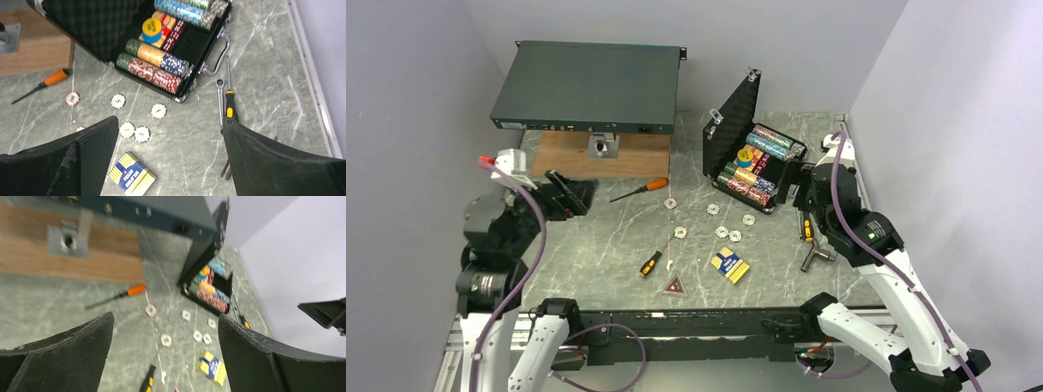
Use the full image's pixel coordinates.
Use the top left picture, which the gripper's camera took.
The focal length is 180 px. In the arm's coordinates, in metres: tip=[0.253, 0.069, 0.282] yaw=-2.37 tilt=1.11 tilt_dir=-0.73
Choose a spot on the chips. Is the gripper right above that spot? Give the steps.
Chips: pixel (142, 133)
Where the gripper would land: (191, 132)
Error right in the picture ≈ -0.119 m
Error up in the picture ≈ -0.002 m
Picture right, in the arm's axes = (cos(yaw), sin(yaw)) = (cos(-2.37), sin(-2.37)) = (-0.717, -0.697)
Picture up, in the arm's axes = (-sin(yaw), cos(yaw)) = (0.697, -0.717)
Move = error right * picture right + error up * picture up = -0.119 * (-0.717, -0.697) + (-0.002) * (0.697, -0.717) = (0.084, 0.084) m
New position = tip + move = (0.253, 0.069) + (0.084, 0.084) = (0.337, 0.153) m
Distance to move = sqrt(0.084^2 + 0.084^2) = 0.119 m
Lined up (within 0.02 m)? 0.119 >= 0.02, so no
